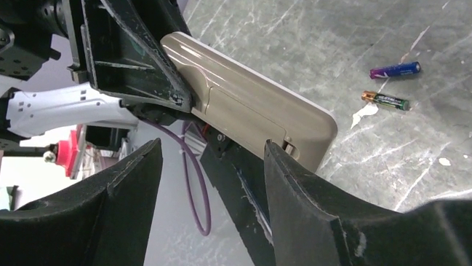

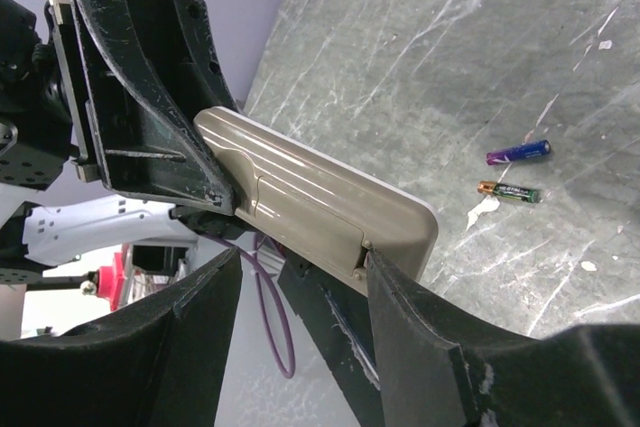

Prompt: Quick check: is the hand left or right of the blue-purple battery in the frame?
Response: left

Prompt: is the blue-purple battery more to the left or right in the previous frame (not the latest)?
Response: right

